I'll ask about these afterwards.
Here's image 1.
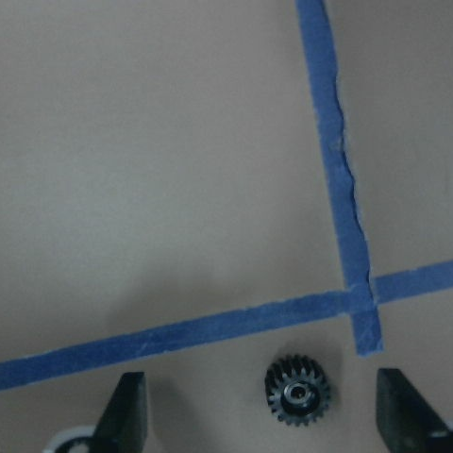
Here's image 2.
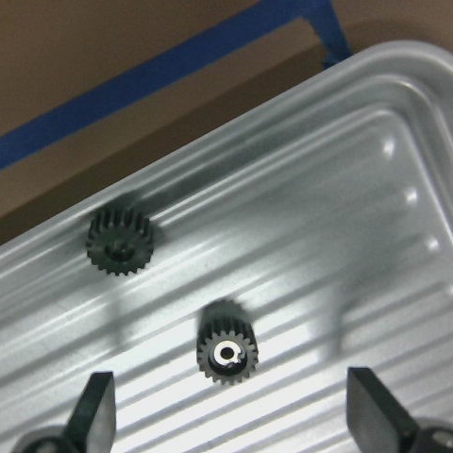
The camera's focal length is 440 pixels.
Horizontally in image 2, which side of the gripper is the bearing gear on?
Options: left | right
left

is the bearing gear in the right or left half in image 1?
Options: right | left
right

